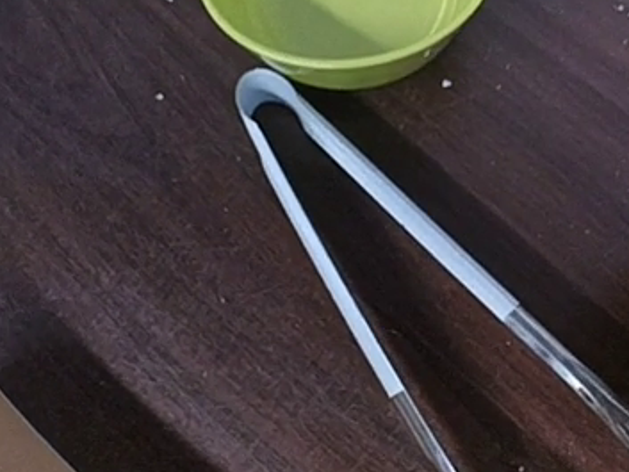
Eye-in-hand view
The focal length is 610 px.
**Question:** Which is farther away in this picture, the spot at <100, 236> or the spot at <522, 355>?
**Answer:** Ranking the spot at <100, 236> and the spot at <522, 355> by depth, the farther comes out as the spot at <100, 236>.

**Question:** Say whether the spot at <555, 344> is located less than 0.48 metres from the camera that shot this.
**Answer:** Yes.

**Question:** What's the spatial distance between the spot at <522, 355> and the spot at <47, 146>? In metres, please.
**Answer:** The spot at <522, 355> and the spot at <47, 146> sit about 0.220 metres from each other.

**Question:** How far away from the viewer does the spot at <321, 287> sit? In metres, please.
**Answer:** The distance between the lens and the spot at <321, 287> is 0.225 metres.

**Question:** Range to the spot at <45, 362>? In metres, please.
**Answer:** From the lens, the spot at <45, 362> is about 0.233 metres away.

